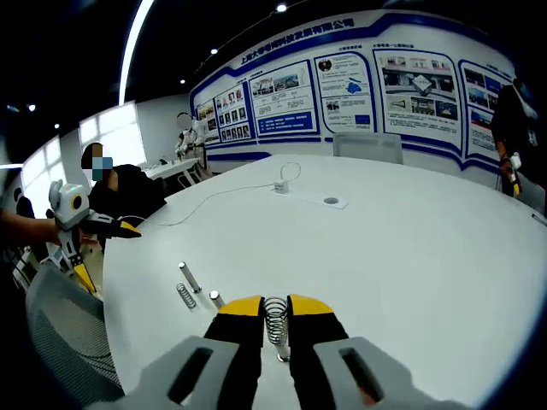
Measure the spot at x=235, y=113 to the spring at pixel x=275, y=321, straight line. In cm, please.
351.6 centimeters

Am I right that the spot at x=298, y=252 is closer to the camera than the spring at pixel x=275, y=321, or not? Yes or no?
no

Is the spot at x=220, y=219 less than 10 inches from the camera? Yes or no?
no

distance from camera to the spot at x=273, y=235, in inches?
14.5 inches

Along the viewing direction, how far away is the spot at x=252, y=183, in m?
0.713 meters

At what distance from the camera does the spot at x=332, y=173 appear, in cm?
69.5 centimeters

